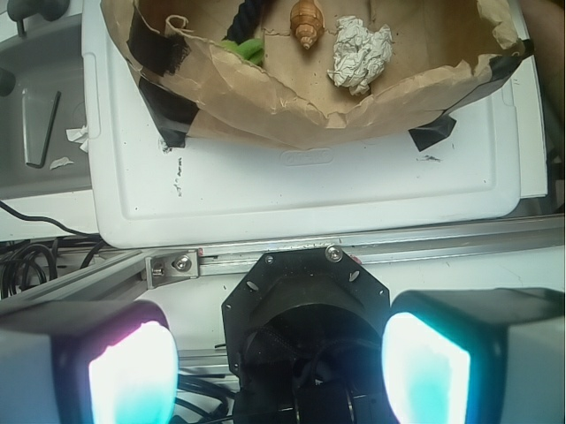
Give an estimate of the distance between the surface at (382, 262) and the surface at (409, 260). I need it in centimetres. Number only.

2.7

Is the surface at (302, 238) in excess of 10 cm from the lens?

Yes

How far is the surface at (332, 104) to the surface at (386, 238)? I need it in centimetres. Number only.

13.2

Does the surface at (409, 260) fall at a range of less than 40 cm from the camera?

Yes

What distance separates the surface at (322, 87) from the camera? I need it in centimetres. Number only.

25.0

Find the distance between the surface at (382, 262) and the camera. I need it in centimetres. Number only.

27.3

